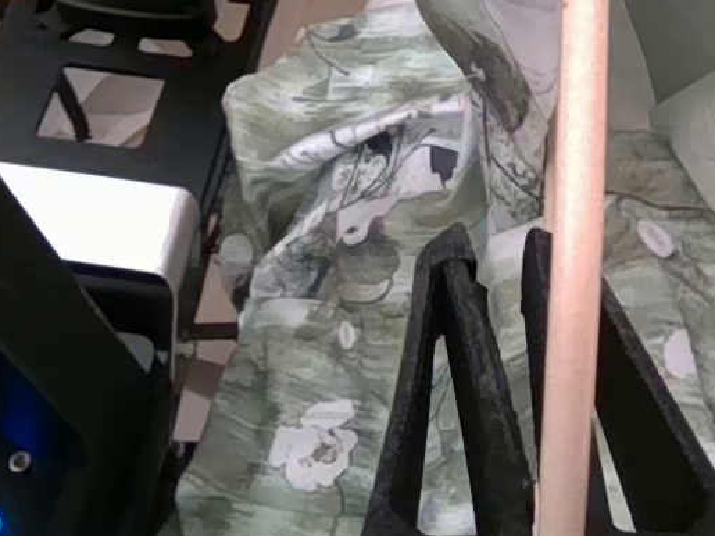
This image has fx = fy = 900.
Checking: how far is the point at (407,35) from my camera right now in meters? Answer in a sentence.
From the lens, the point at (407,35) is about 0.464 m away.
does the point at (70,50) exceed 0.4 m in distance from the camera
Return a boolean.
True
Range to the point at (464,202) in meters? Tell me briefly.
The scene depth at the point at (464,202) is 0.389 m.
From this vantage point, how far off is the point at (115,275) in meters? Answer in a sentence.
Judging by eye, the point at (115,275) is 0.451 m from the camera.
please estimate depth for the point at (376,170)
I need it in meters. Tell me briefly.
The point at (376,170) sits 0.420 m from the camera.
